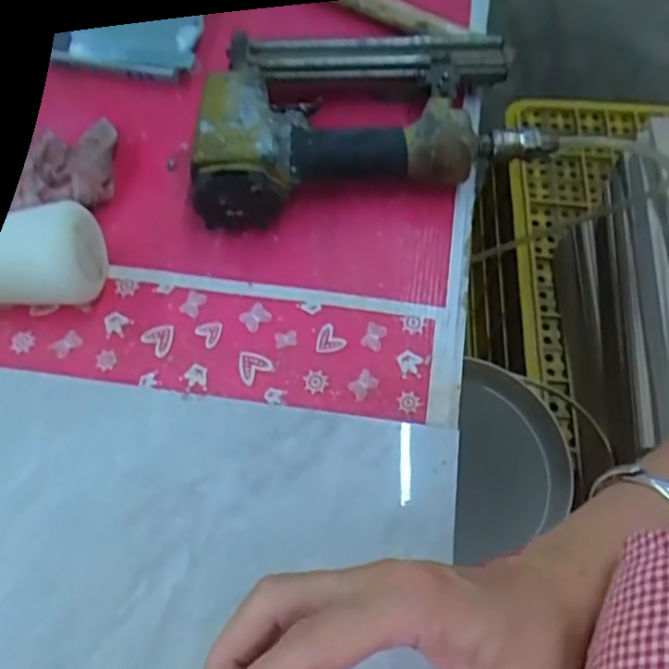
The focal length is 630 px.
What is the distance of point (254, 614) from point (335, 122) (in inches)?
14.69

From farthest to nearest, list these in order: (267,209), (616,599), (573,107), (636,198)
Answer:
1. (573,107)
2. (636,198)
3. (267,209)
4. (616,599)

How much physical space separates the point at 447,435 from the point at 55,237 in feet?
0.888

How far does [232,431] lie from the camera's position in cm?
38.4

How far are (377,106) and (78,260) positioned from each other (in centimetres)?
25.1

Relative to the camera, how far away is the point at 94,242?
0.424 m

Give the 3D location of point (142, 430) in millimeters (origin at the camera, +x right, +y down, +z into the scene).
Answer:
(-116, 58, 382)

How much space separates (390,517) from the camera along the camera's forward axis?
1.203 feet

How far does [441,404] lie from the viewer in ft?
1.330

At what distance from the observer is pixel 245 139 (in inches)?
16.32

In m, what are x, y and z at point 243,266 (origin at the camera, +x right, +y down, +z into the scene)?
(-0.064, -0.048, 0.445)

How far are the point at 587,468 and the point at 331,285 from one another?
50.5cm

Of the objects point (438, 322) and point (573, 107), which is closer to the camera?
point (438, 322)

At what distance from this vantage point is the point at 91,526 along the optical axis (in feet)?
1.179

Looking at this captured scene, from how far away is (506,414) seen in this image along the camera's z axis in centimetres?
80.1

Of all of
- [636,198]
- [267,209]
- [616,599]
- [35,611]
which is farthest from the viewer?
[636,198]

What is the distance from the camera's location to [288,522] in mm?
364

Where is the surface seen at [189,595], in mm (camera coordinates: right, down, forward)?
(-79, 143, 348)

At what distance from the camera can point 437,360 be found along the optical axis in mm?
419

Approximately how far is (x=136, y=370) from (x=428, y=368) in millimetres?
190

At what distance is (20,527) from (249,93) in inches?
12.20

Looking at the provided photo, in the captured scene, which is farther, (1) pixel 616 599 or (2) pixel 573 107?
(2) pixel 573 107

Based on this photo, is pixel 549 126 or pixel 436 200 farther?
pixel 549 126
